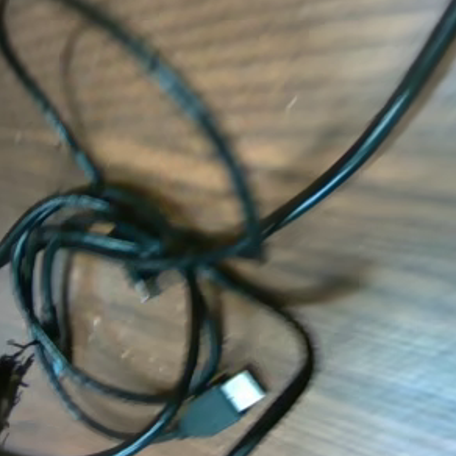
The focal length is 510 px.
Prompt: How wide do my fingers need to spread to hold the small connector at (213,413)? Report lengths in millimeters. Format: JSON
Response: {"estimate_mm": 16}

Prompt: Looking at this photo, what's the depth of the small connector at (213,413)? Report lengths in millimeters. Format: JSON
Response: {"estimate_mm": 197}

